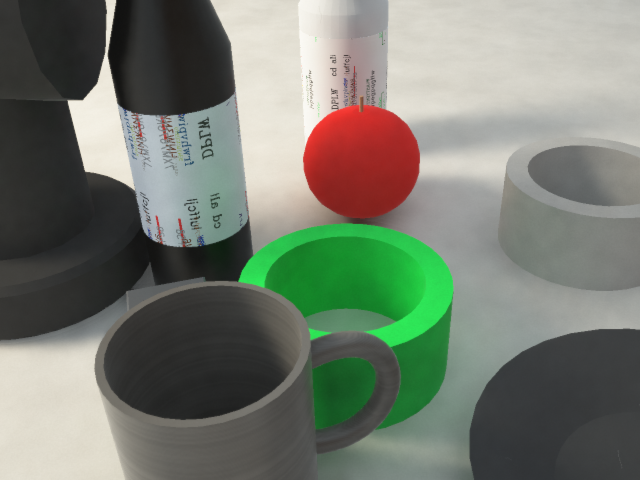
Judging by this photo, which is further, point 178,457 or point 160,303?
point 160,303

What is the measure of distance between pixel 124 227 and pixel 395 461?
204 millimetres

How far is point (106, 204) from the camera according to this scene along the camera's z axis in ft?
1.38

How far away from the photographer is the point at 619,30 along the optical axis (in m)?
0.79

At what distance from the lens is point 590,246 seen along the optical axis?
0.37 m

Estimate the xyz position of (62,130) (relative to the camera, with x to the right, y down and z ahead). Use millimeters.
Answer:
(-137, -58, 365)

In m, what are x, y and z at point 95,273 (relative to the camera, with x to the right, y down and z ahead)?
(-0.121, 0.018, 0.371)

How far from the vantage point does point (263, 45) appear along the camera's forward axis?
78.4cm

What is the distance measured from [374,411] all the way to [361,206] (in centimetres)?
18.0

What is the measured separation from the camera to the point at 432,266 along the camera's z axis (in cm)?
33.2

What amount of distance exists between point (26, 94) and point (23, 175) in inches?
1.88

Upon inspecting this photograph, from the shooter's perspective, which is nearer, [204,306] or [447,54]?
[204,306]

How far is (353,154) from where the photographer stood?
417 mm

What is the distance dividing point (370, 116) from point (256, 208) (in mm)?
105

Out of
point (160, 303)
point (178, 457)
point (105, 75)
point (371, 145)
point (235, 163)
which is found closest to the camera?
point (178, 457)

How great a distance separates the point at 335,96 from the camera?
1.646 ft

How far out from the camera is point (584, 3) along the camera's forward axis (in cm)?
88.5
